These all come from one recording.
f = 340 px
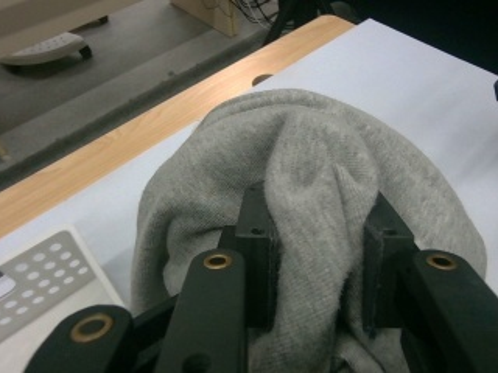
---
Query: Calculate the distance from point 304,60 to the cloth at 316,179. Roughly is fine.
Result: Approximately 525 millimeters.
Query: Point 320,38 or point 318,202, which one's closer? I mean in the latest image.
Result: It looks like point 318,202 is nearer.
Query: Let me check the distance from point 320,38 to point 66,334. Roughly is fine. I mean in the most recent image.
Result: Around 671 millimeters.
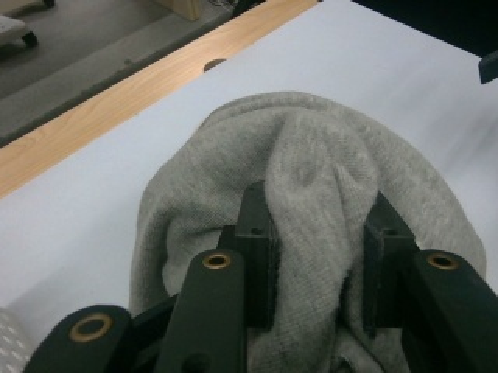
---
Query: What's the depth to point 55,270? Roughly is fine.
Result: Point 55,270 sits about 323 millimeters away.
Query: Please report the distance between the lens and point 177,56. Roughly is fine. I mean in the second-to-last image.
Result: Around 1740 millimeters.
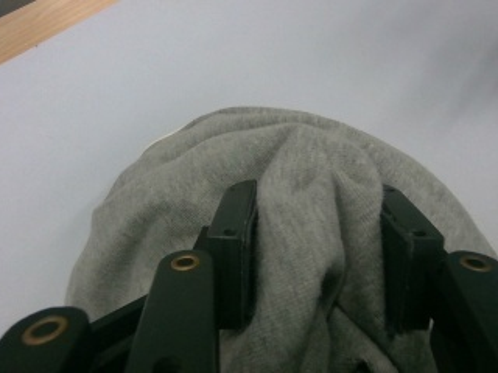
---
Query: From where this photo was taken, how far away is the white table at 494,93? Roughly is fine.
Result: Around 269 millimeters.
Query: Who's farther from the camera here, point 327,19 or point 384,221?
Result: Point 327,19, I'd say.
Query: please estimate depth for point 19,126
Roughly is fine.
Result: Approximately 270 millimeters.
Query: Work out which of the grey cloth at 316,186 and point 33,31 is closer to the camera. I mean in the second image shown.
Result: The grey cloth at 316,186 is in front.
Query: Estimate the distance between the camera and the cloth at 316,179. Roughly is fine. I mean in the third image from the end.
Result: About 92 millimeters.
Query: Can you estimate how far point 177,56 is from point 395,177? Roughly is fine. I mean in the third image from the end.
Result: 1797 millimeters
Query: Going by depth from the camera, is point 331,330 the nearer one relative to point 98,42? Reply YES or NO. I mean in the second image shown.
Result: YES
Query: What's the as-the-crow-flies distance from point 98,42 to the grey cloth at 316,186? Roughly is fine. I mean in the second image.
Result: Estimated: 1850 millimeters.
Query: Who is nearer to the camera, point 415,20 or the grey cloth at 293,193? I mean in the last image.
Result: The grey cloth at 293,193 is closer.
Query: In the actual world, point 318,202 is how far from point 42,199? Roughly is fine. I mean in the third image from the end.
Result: It's about 481 millimeters.
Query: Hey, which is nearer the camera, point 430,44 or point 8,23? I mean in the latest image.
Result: Should be point 430,44.
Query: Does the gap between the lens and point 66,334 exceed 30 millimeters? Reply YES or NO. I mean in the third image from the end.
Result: YES
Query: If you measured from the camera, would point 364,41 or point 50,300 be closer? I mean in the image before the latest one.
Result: Point 50,300 is closer to the camera.
